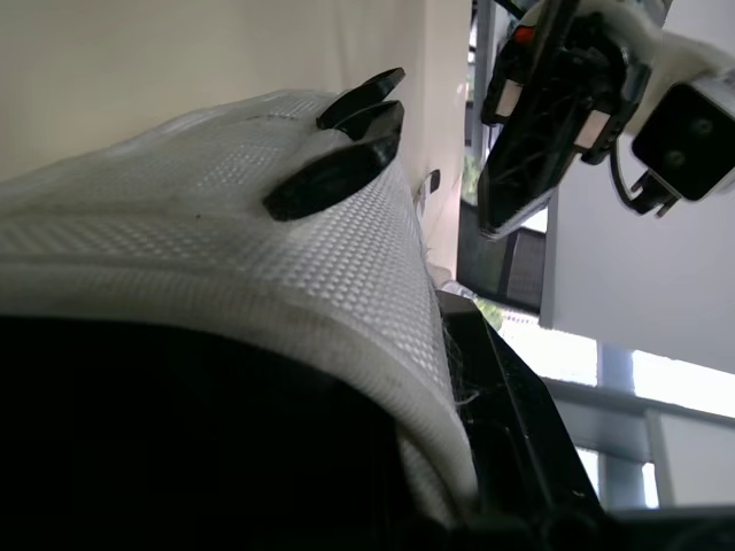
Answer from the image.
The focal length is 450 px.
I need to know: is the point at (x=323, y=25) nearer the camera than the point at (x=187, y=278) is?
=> no
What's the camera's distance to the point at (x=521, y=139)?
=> 176 millimeters
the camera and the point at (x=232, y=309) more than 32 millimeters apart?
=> yes
